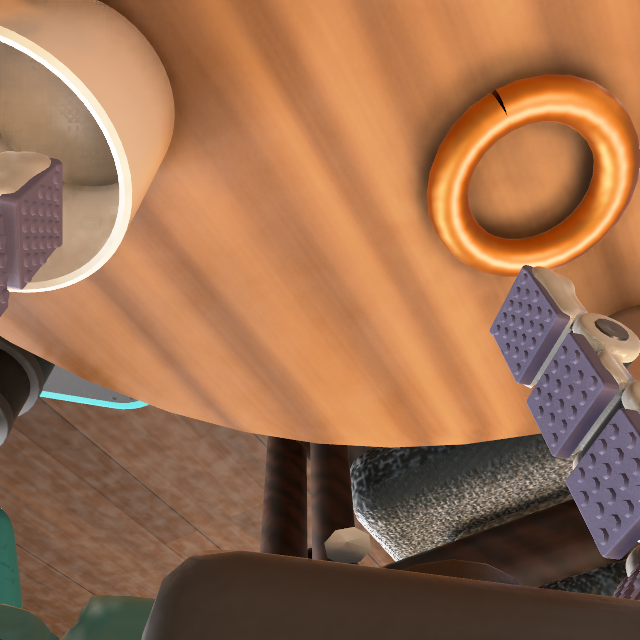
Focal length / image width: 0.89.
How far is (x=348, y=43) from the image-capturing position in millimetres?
247

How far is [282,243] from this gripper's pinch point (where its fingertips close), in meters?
0.155

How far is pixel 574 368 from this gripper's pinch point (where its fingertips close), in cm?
7.1

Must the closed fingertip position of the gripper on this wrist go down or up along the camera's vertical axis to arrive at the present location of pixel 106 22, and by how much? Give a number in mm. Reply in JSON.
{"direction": "up", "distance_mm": 94}

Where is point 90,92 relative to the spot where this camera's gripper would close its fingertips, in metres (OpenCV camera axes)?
(-0.062, -0.050, 0.020)

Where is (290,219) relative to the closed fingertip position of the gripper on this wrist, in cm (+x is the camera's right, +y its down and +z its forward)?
(-0.9, -3.4, 14.5)

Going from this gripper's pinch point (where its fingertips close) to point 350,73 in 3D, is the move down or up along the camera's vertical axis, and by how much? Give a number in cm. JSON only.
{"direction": "up", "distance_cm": 9.2}

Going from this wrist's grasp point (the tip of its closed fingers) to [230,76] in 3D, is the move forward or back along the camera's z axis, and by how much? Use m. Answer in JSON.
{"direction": "forward", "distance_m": 0.105}

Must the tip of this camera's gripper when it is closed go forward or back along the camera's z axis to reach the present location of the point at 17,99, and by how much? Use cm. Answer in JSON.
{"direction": "forward", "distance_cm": 10.3}

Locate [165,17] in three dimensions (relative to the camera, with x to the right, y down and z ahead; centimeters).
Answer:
(-6.5, -12.6, 24.0)

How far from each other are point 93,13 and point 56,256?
0.091 m

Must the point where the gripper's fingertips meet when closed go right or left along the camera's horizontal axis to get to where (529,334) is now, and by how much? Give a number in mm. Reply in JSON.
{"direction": "right", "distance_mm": 58}

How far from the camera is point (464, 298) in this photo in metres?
0.324

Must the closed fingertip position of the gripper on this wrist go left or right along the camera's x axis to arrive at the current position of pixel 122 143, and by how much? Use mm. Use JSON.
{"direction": "left", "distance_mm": 56}

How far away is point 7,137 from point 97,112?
0.390ft

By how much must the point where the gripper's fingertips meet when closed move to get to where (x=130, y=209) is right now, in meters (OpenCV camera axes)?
(-0.057, -0.019, 0.042)

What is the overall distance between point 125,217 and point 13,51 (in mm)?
112

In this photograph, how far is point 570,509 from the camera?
0.509 metres

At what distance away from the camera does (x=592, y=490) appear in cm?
11.0

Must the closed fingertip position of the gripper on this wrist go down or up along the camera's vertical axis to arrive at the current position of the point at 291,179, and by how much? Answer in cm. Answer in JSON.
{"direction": "up", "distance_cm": 5.2}
